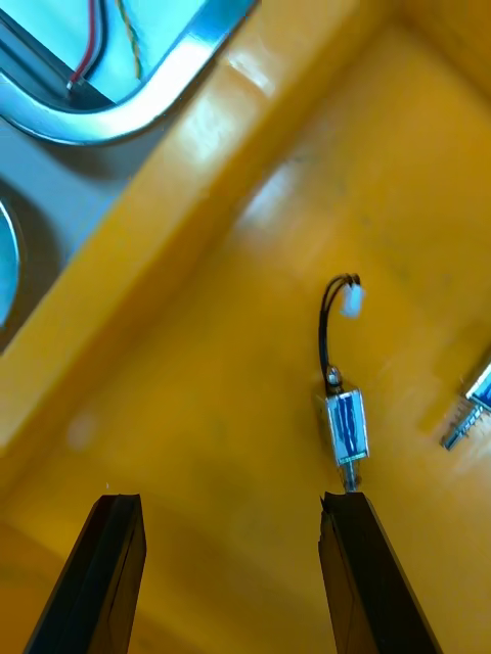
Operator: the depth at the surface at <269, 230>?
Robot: Around 16cm.
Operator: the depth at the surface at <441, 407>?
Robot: Around 17cm.
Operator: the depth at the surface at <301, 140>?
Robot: Around 15cm.
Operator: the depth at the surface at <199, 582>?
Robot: Around 19cm.
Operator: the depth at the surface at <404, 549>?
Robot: Around 19cm.
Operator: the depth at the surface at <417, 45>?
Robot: Around 15cm.
